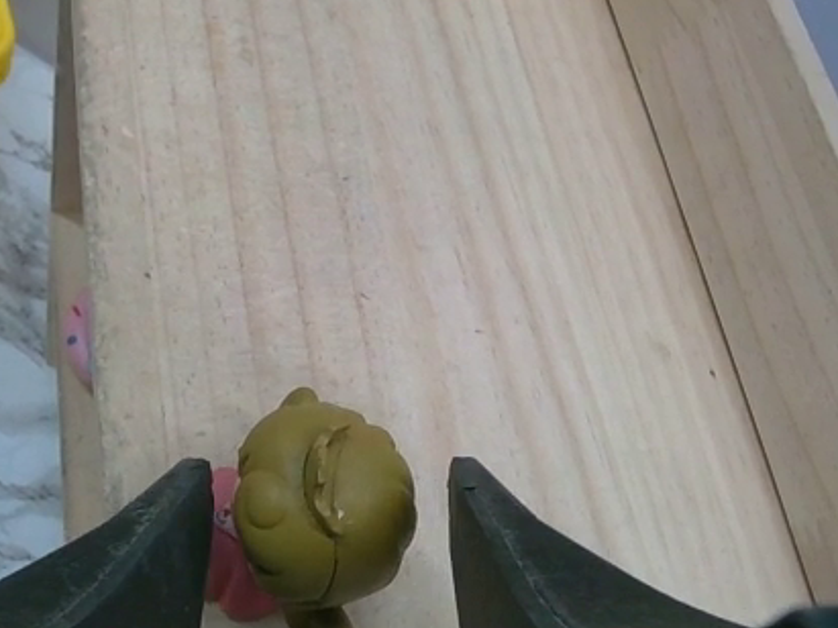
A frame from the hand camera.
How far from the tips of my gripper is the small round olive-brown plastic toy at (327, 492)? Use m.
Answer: 0.022 meters
